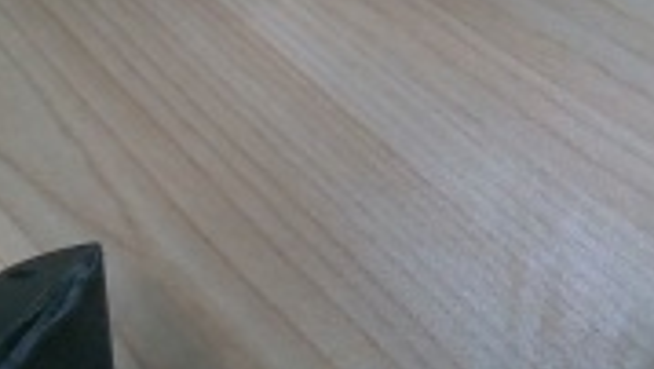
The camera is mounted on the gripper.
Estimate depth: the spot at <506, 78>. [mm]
127 mm
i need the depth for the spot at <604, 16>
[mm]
133 mm
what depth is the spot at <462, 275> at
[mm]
108 mm
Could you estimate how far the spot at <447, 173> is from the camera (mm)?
117 mm
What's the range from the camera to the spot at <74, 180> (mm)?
119 mm
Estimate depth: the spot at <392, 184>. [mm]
116 mm
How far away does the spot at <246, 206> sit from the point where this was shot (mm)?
115 mm
